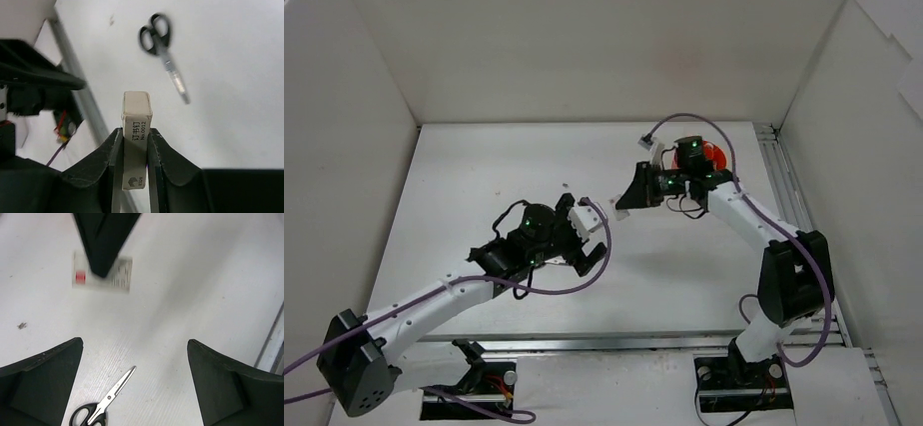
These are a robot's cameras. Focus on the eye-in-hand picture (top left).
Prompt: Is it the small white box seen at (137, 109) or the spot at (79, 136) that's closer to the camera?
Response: The small white box seen at (137, 109) is closest.

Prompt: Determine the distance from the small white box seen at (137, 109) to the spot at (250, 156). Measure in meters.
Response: Around 0.201 meters.

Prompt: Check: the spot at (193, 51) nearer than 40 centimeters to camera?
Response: Yep.

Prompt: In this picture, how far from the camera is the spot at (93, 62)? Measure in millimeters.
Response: About 514 millimeters from the camera.

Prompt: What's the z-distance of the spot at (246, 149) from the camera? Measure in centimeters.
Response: Estimated at 27.5 centimeters.

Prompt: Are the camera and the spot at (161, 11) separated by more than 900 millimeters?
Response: Nope.

